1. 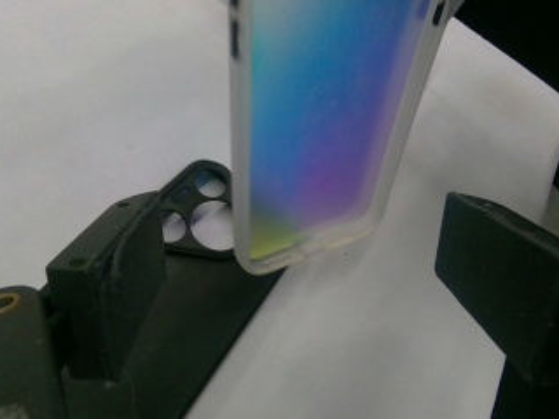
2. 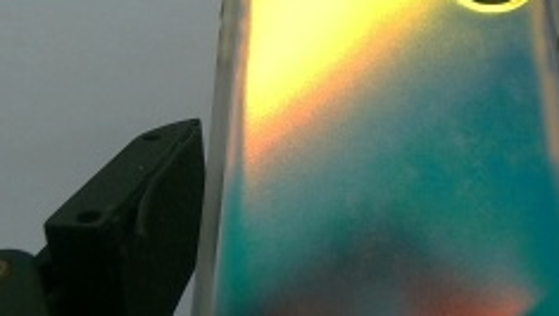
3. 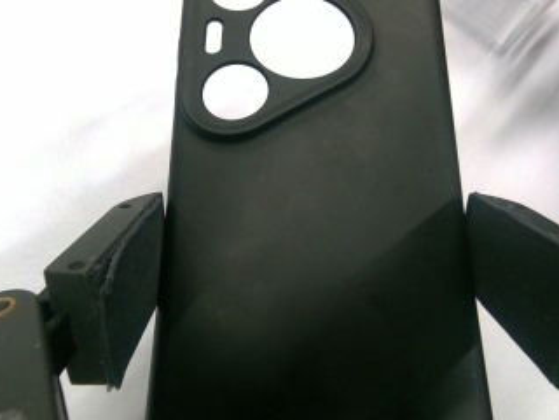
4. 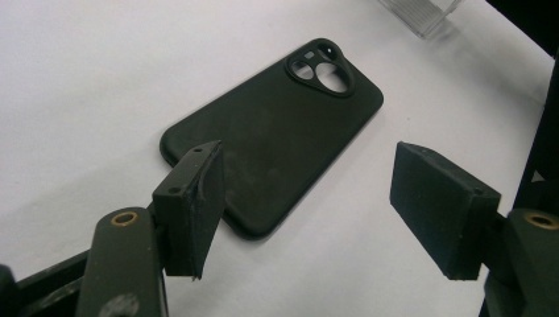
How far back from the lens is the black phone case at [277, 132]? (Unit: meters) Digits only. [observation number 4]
0.175
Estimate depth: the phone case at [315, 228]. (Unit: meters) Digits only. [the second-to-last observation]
0.095
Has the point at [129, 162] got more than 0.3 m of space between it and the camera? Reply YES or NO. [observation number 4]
NO.
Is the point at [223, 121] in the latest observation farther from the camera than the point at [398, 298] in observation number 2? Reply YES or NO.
YES.
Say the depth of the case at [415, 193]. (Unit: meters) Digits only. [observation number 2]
0.084
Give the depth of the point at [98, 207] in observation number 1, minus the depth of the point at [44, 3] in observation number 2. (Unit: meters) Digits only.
-0.138
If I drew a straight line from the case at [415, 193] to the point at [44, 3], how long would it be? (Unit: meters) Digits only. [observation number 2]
0.310
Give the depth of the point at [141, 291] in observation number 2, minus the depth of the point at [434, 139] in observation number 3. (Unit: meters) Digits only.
-0.025
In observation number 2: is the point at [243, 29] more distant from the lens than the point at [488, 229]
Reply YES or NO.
YES.
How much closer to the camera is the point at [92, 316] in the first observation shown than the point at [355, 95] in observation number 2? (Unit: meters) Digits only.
0.028
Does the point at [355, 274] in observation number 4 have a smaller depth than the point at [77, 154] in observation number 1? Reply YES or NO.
YES.
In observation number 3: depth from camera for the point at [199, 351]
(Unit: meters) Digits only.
0.089
